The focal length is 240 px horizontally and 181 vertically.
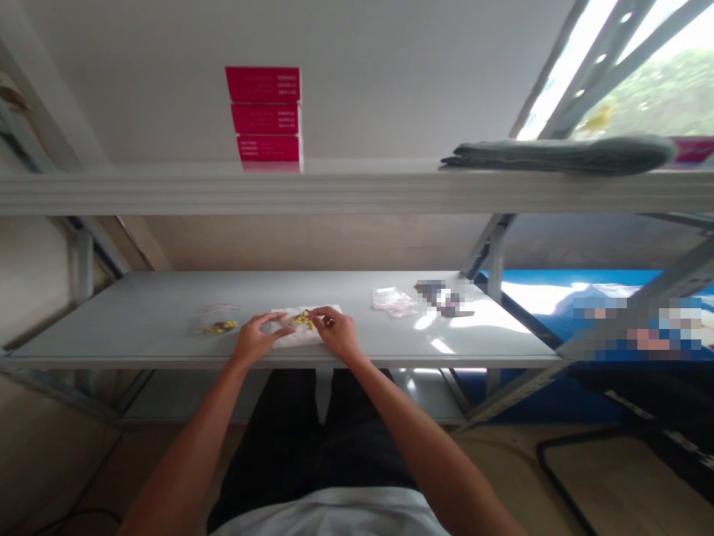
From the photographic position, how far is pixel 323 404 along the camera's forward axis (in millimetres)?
543

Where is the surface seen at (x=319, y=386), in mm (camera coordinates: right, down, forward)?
(-97, 396, 586)

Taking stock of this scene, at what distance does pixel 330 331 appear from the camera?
17.54 inches

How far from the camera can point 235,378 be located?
0.357 m

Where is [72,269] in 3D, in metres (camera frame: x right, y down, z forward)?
(-0.818, 0.005, 0.551)

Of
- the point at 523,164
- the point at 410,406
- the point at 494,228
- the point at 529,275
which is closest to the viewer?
the point at 523,164

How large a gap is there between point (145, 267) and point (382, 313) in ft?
3.042

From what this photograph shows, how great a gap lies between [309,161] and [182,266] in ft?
2.577

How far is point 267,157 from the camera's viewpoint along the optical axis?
40.1cm

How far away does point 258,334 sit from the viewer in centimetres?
42.1

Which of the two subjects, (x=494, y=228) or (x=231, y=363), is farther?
(x=494, y=228)

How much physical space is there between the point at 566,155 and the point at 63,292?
106.7 centimetres

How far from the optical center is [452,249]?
117.1 centimetres

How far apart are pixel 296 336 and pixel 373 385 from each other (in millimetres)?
198

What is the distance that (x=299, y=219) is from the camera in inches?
35.75

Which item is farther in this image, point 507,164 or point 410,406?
point 410,406

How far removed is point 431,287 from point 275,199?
2.140ft

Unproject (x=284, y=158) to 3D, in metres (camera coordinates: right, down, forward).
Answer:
(-0.131, -0.259, 0.407)

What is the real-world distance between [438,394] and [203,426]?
93.5 centimetres

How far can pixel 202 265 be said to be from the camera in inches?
38.04

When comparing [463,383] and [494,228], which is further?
[463,383]

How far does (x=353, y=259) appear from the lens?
1114 mm

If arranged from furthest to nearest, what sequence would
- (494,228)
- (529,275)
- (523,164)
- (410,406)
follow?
(529,275)
(494,228)
(410,406)
(523,164)
